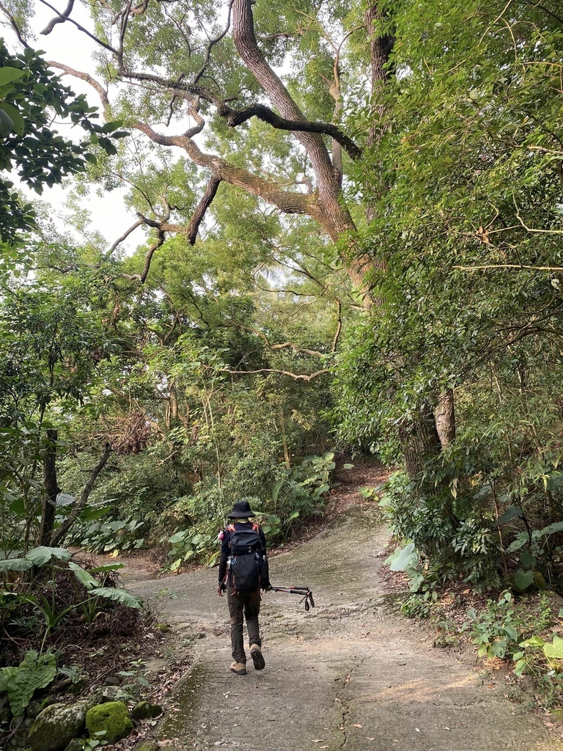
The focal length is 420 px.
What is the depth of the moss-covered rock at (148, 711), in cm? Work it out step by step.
Endpoints: (131, 712), (161, 708)
Actual size ~ 24.3 cm
Size in pixels = sqrt((161 - 131)**2 + (712 - 708)**2) = 30 px
Distance from the camera = focal length * actual size / size in pixels = 420 * 24.3 / 30 = 340.2 cm
